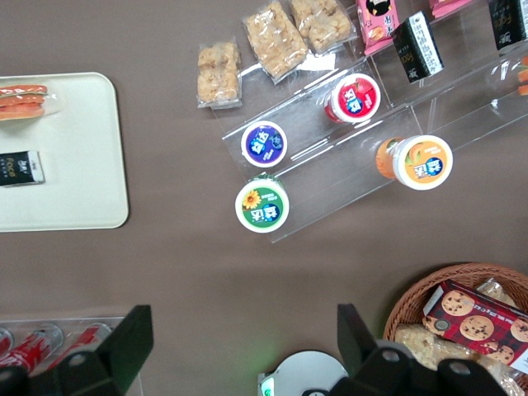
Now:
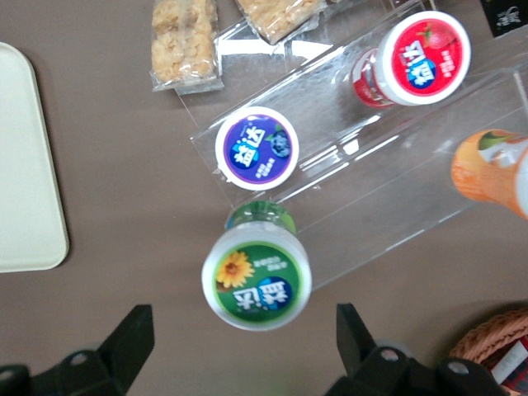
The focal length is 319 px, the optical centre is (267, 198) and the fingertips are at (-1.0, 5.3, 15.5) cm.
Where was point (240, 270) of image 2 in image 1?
[254, 200]
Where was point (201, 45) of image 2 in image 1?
[230, 79]
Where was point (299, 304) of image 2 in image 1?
[282, 218]
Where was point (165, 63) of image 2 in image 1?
[206, 90]
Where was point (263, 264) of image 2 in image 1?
[265, 197]
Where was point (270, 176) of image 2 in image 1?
[270, 159]
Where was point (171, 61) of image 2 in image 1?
[210, 89]
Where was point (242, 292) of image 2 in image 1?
[255, 211]
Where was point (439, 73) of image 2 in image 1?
[364, 106]
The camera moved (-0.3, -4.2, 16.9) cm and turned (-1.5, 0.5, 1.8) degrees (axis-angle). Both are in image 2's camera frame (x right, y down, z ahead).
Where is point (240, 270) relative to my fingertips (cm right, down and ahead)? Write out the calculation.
In image 1: (254, 200)
Lens distortion: small
Without the rotation = (254, 200) rotated by (1.5, -0.5, -1.8) degrees = (251, 192)
Shift in y = 192 - 270 = -78 px
Pixels from centre = 192 - 198 = -6 px
Depth = (focal length * move down - pixels from centre * move ahead) / shift = (319 * (-4.2) - (-6) * 16.9) / (-78) = (-1339.8 - (-101.4)) / (-78) = -1238.4 / (-78) = 15.9 cm
Right of the camera = (x - centre x) * depth / focal length = (240 - 267) * 15.9 / 319 = -1.3 cm
Down from the camera = (y - centre y) * depth / focal length = (270 - 198) * 15.9 / 319 = 3.6 cm
Offset = (right, down, depth) - fingertips = (-1.3, 3.6, 15.9) - (-1.0, 5.3, 15.5) = (-0.3, -1.7, 0.4) cm
Would closing now pinch that exact spot? maybe
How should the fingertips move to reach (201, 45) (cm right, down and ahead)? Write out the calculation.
In image 1: (230, 79)
Lens distortion: small
Without the rotation = (230, 79) rotated by (1.5, -0.5, -1.8) degrees = (223, 71)
Shift in y = 71 - 45 = 26 px
Pixels from centre = 71 - 198 = -127 px
Depth = (focal length * move down - pixels from centre * move ahead) / shift = (319 * (-4.2) - (-127) * 16.9) / 26 = (-1339.8 - (-2146.3)) / 26 = 806.5 / 26 = 31.0 cm
Right of the camera = (x - centre x) * depth / focal length = (201 - 267) * 31.0 / 319 = -6.4 cm
Down from the camera = (y - centre y) * depth / focal length = (45 - 198) * 31.0 / 319 = -14.9 cm
Offset = (right, down, depth) - fingertips = (-6.4, -14.9, 31.0) - (-1.0, 5.3, 15.5) = (-5.4, -20.2, 15.5) cm
Would closing now pinch that exact spot? no
